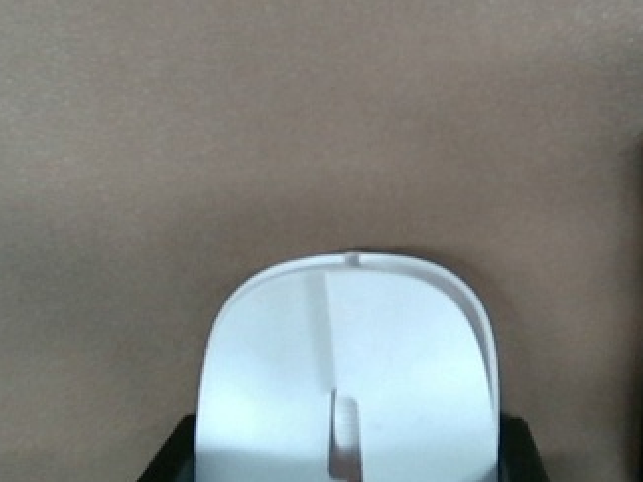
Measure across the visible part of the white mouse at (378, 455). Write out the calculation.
True size ≈ 5.3 cm
Edges: (197, 455), (497, 455)
Size in the image = 497 − 197 = 300 px
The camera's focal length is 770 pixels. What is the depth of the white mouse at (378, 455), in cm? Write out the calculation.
Distance = focal length × true size ÷ size in the image = 770 × 5.3 ÷ 300 = 13.6 cm
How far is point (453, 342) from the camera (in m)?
0.134
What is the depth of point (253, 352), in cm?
13.6
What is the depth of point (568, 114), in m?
0.144
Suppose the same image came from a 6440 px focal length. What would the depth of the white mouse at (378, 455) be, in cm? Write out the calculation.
Distance = focal length × true size ÷ size in the image = 6440 × 5.3 ÷ 300 = 113.8 cm
